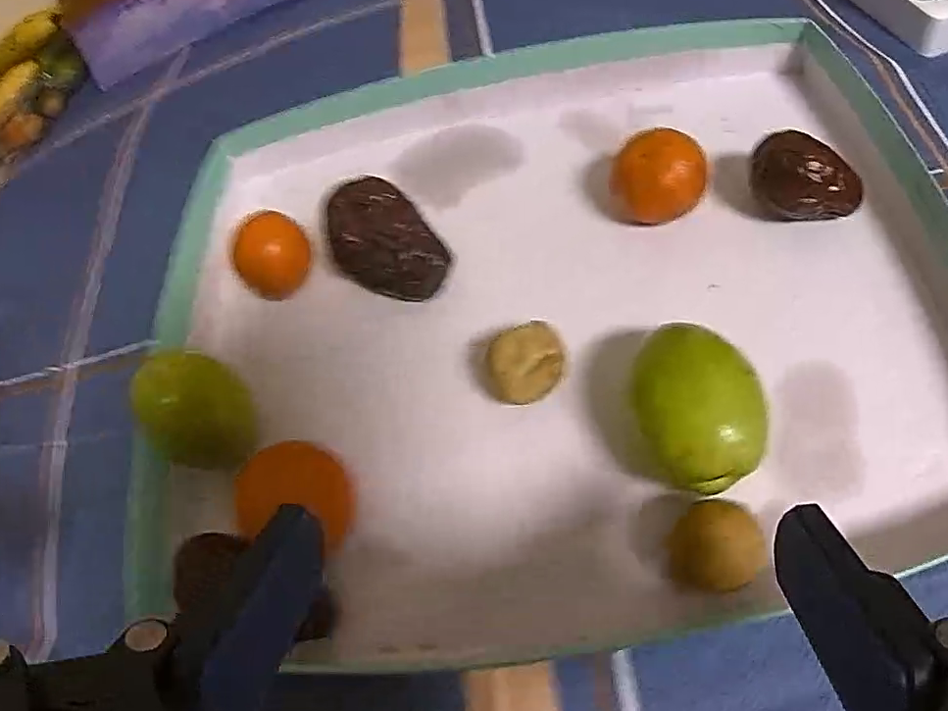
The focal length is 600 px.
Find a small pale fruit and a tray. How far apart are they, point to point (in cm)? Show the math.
Small pale fruit: at (523, 360), depth: about 17.8 cm
Tray: at (508, 60), depth: about 24.4 cm
Gap in the image plane: about 13.0 cm
Depth gap = 24.4 - 17.8 = 6.6 cm
Distance = sqrt(gap in the image plane^2 + depth gap^2) = sqrt(13.0^2 + 6.6^2) = 14.6 cm
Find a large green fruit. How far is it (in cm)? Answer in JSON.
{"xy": [699, 408], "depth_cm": 15.0}
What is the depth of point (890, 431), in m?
0.170
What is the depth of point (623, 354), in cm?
19.6
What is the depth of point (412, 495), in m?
0.183
